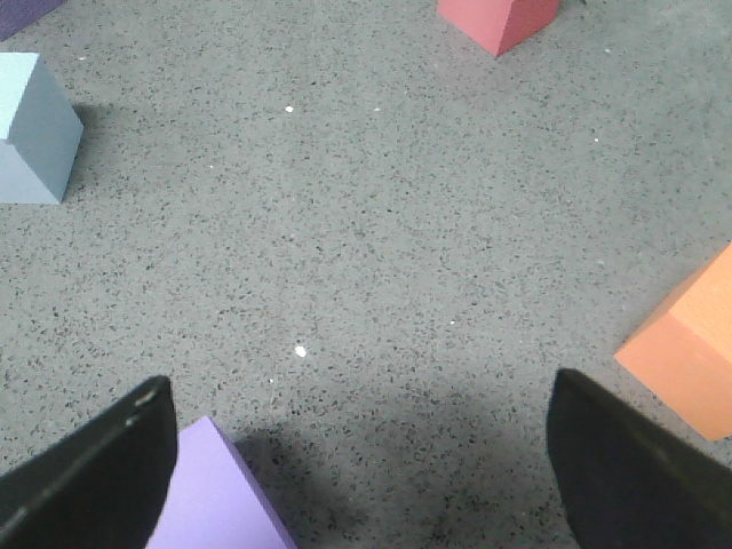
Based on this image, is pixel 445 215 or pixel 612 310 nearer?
pixel 612 310

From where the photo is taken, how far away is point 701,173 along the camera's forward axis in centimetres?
36.1

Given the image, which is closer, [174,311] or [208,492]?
[208,492]

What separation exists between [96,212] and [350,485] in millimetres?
213

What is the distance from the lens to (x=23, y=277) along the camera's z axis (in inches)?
12.34

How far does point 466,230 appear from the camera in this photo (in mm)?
336

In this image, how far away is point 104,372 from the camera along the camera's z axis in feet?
0.951

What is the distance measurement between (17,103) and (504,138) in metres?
0.282

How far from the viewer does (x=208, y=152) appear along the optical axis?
35.7cm

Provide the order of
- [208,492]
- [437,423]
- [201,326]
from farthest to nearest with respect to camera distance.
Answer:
1. [201,326]
2. [437,423]
3. [208,492]

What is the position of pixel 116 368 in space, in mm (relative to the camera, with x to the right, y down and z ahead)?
(-126, 55, 291)

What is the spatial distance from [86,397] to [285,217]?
14.1 cm

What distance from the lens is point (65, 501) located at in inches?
2.96

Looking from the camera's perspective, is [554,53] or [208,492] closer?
[208,492]

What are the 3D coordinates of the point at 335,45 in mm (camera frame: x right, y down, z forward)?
(-19, -155, 406)

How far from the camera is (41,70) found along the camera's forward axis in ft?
1.025

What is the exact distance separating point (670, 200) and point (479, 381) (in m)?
0.173

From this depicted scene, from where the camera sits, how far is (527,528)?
262 mm

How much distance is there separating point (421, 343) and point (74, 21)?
0.340 m

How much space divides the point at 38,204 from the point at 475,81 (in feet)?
0.953

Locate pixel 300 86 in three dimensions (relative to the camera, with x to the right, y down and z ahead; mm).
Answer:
(-42, -119, 386)

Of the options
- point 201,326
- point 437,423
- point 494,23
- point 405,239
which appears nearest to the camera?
point 437,423

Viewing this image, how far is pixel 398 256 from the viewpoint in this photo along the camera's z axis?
0.326m
